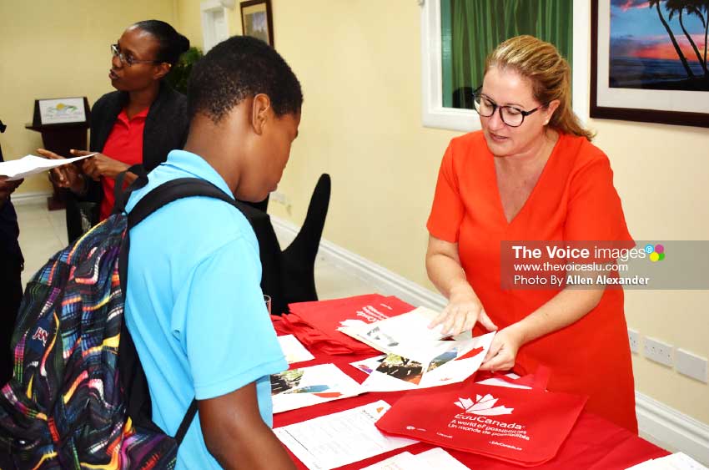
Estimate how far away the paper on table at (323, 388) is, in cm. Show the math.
Opposite edges: (272, 405), (360, 385)
True span: about 20.3 cm
Span in the image = sqrt((360 - 272)^2 + (405 - 385)^2) = 90 px
Focal length: about 680 px
Depth = focal length * true span / span in the image = 680 * 20.3 / 90 = 153.4 cm
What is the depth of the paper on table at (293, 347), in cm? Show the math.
Opposite edges: (289, 334), (301, 362)
True span: about 7.7 cm
Span in the image = sqrt((301 - 289)^2 + (362 - 334)^2) = 30 px
Depth = focal length * true span / span in the image = 680 * 7.7 / 30 = 174.5 cm
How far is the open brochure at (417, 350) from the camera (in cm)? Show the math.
Opposite edges: (338, 328), (494, 334)
True span: about 33.7 cm
Span in the image = sqrt((494 - 338)^2 + (334 - 328)^2) = 156 px
Depth = focal length * true span / span in the image = 680 * 33.7 / 156 = 146.9 cm
